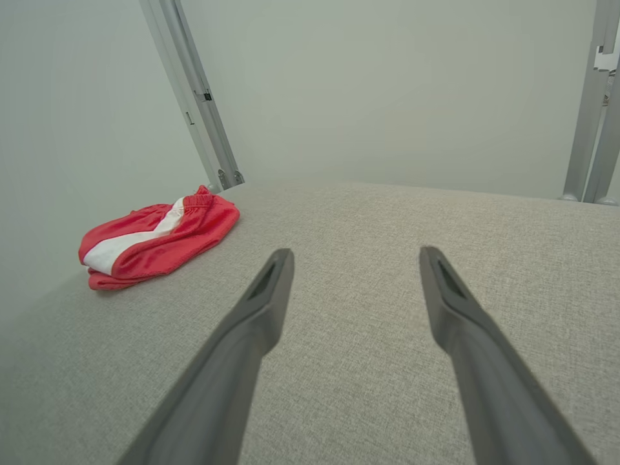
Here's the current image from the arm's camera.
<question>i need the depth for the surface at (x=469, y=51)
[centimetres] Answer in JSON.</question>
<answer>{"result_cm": 55.7}</answer>
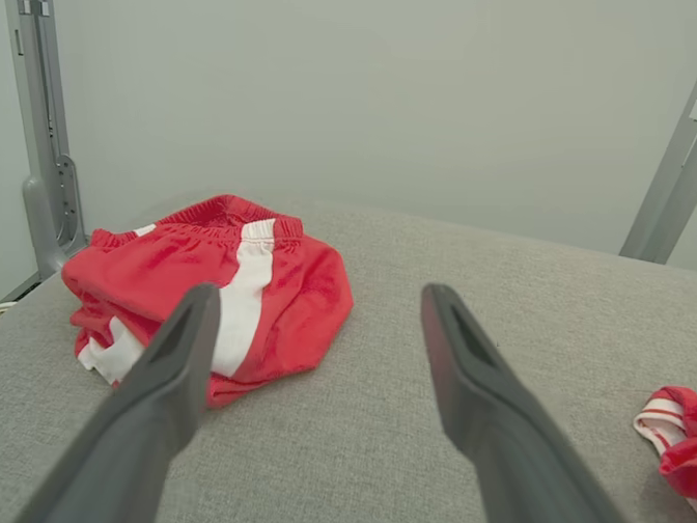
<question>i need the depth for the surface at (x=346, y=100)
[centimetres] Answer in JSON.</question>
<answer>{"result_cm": 77.8}</answer>
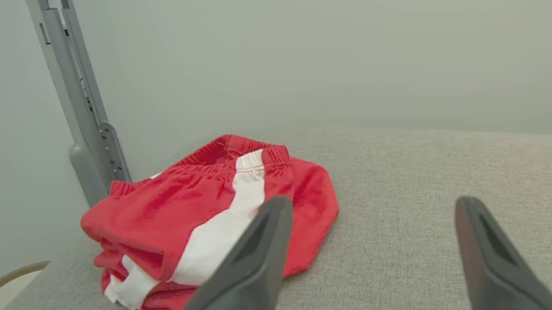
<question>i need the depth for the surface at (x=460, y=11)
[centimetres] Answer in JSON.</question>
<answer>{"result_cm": 68.4}</answer>
